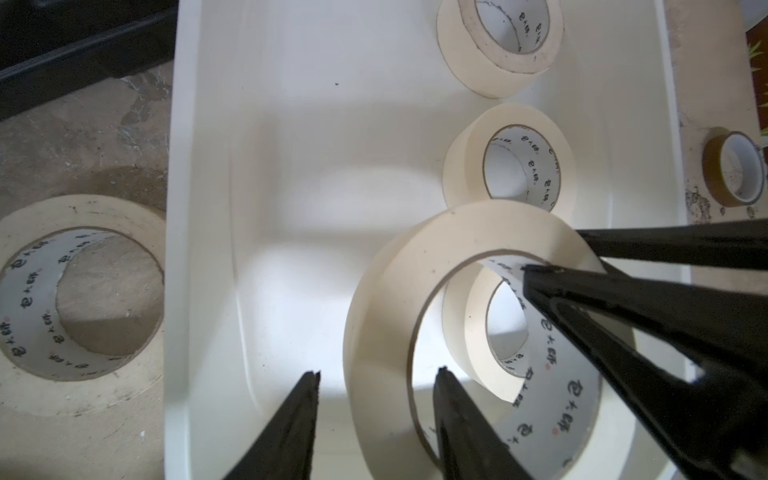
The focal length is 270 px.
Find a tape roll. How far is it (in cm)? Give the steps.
Pixel: (481, 54)
Endpoints: (440, 49), (559, 49)
Size in the image = 559 - 440 = 119 px
True size ≈ 11.0 cm
Depth = focal length * true size / size in the image = 270 * 11.0 / 119 = 25.0 cm
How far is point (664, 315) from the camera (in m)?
0.07
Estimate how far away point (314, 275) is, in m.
0.21
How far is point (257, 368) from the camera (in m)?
0.19
